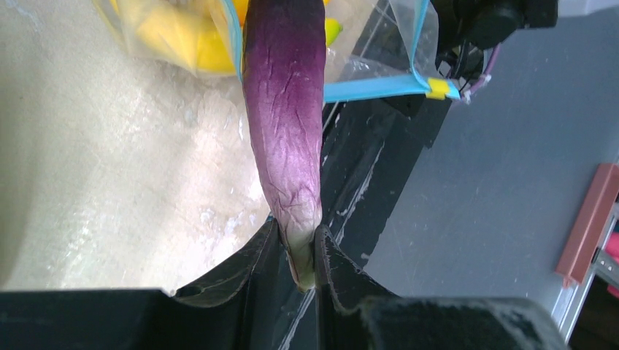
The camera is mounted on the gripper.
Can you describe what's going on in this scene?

A black two-fingered gripper is pinching the pale end of a long purple vegetable. Behind it is a clear plastic bag with a blue edge and yellow items inside, lying partly on a light, worn surface. A grey area fills the right side, with a reddish bar-like object near the edge.

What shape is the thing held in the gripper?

It is long and slender, gently curved, and narrows toward the end between the fingers.

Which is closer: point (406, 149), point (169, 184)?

point (169, 184)

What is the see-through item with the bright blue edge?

A clear plastic bag

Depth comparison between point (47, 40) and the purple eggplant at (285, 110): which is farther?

point (47, 40)

